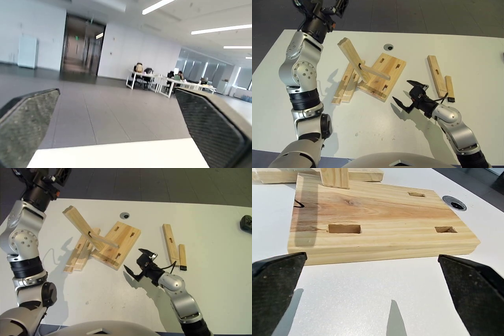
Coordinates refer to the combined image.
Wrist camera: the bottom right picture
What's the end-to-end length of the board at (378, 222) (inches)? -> Around 9.2 in long.
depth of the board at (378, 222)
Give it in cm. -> Estimated at 16.2 cm.
